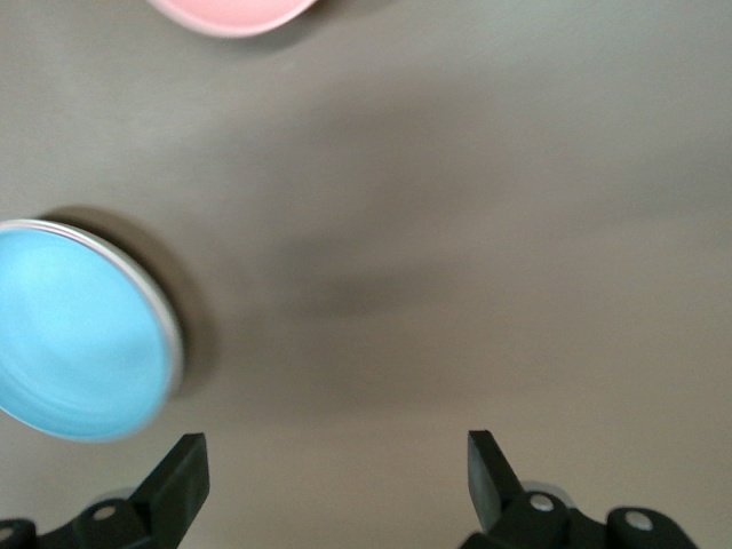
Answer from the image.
Compared with the jaws, the pink plate located at (217, 17) is off to the left.
Measured from the fingertips, the blue plate located at (93, 345) is thirty-two centimetres away.
The depth of the pink plate located at (217, 17) is twenty-five centimetres.
In the wrist camera image, the vertical offset of the pink plate located at (217, 17) from the gripper's pointing line is twenty centimetres up.
